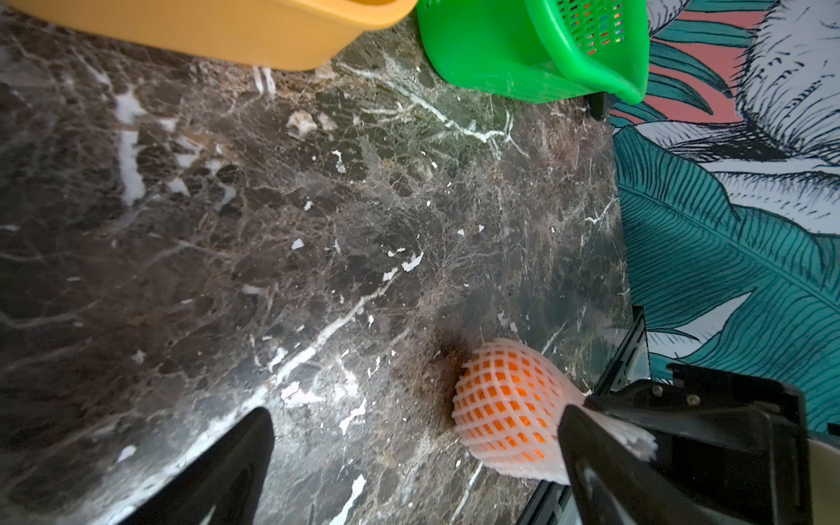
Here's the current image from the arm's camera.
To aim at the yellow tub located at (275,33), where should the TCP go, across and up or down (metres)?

left 0.049 / up 0.107

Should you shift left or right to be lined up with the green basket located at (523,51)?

right

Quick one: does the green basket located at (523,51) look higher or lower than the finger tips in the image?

higher

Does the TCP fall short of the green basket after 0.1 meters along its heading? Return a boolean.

true

